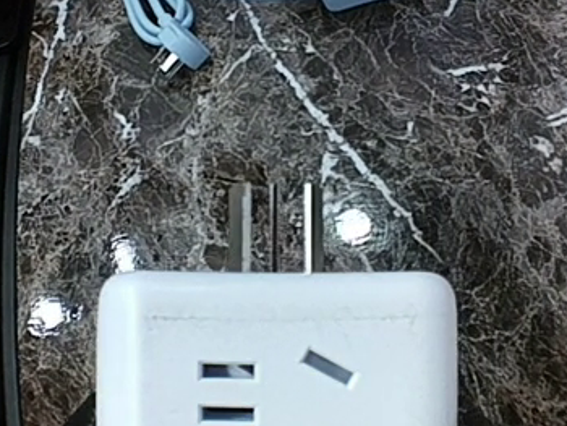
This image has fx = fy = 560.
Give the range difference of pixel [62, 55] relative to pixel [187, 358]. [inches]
Estimated 13.0 inches.
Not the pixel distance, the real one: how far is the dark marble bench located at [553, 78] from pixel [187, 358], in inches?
Straight line: 13.1 inches.
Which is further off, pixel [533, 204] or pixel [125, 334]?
Pixel [533, 204] is the farther one.
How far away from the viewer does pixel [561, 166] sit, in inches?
11.7 inches or so.
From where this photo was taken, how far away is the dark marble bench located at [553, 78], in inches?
Estimated at 12.9 inches.
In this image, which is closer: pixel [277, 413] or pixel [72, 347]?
Pixel [277, 413] sits closer.
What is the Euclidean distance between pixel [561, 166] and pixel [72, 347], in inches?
Best guess: 11.7 inches.
